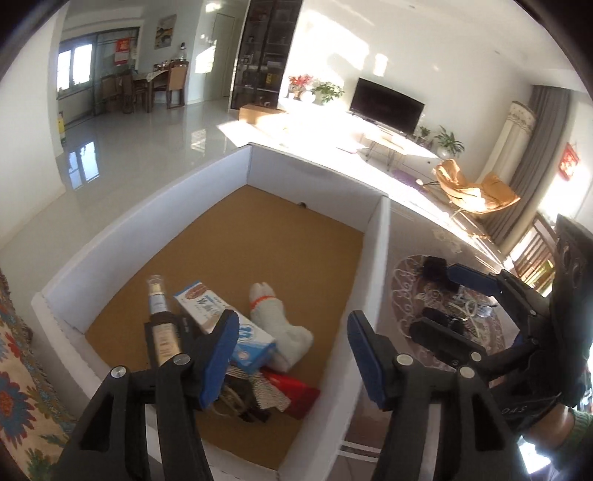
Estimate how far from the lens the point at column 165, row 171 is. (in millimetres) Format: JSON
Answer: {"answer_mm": 1606}
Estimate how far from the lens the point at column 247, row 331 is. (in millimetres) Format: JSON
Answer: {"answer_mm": 190}
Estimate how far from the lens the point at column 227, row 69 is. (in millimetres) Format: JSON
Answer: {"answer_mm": 3147}
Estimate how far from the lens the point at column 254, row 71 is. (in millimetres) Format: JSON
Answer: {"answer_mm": 2455}
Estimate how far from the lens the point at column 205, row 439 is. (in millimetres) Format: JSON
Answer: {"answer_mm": 161}
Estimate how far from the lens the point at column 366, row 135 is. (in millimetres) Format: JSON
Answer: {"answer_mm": 2434}
